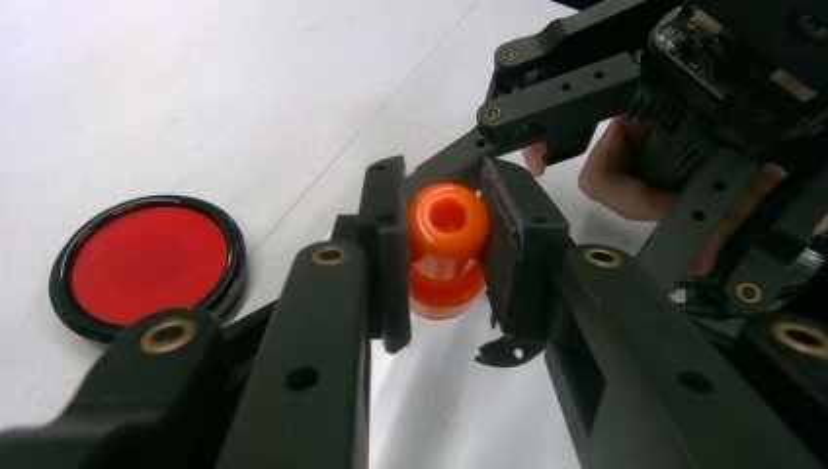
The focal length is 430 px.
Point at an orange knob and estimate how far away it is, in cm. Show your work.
Pixel: (446, 210)
Opposite edges: (449, 184), (449, 317)
Size in the image = 317 − 184 = 133 px
True size ≈ 3.6 cm
Distance = focal length × true size ÷ size in the image = 430 × 3.6 ÷ 133 = 11.6 cm
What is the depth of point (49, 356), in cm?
15.2
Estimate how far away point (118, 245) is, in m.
0.17
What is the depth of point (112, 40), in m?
0.26
